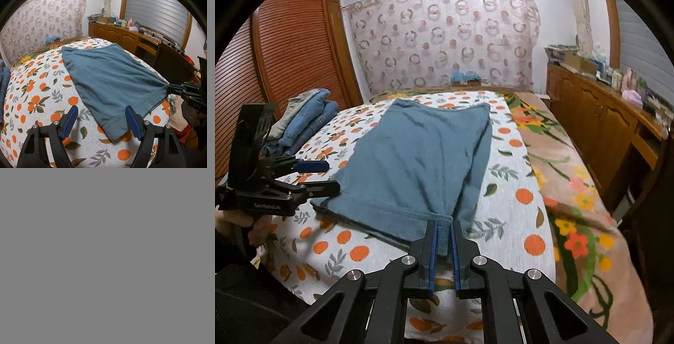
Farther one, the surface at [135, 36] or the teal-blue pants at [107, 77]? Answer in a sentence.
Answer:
The more distant is the surface at [135, 36].
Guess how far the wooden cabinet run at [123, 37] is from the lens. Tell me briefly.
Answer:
116.0 cm or so.
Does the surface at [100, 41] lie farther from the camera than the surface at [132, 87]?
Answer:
Yes
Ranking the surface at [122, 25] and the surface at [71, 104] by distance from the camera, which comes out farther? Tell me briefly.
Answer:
The surface at [122, 25], I'd say.
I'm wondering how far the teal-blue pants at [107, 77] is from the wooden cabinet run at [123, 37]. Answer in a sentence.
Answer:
I get 134.0 cm.
